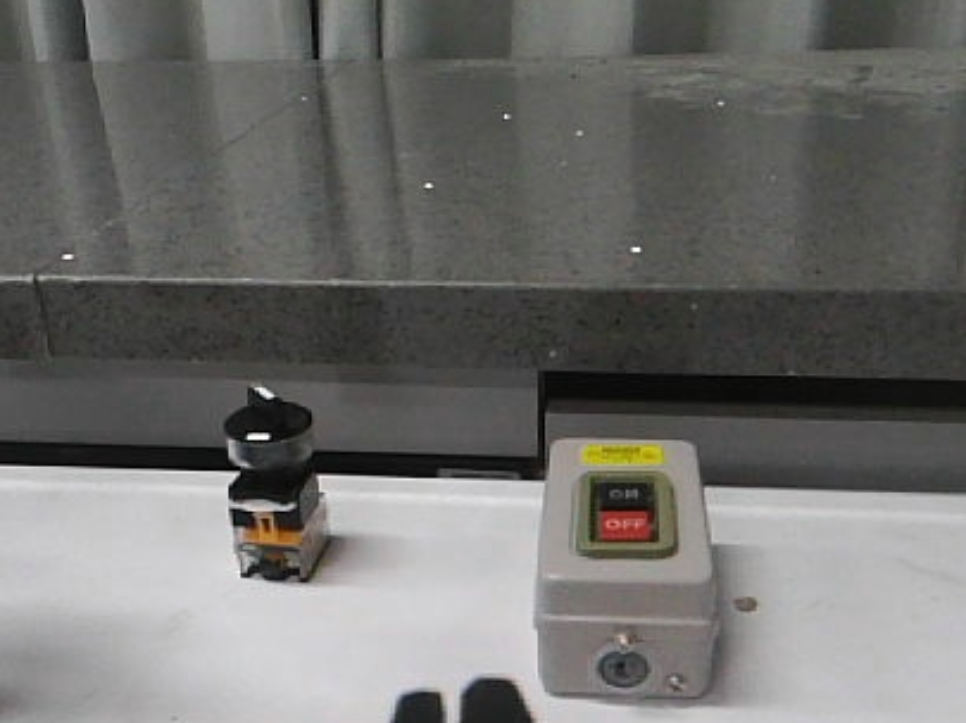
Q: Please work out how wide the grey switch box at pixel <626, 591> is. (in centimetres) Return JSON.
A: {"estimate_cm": 5.6}
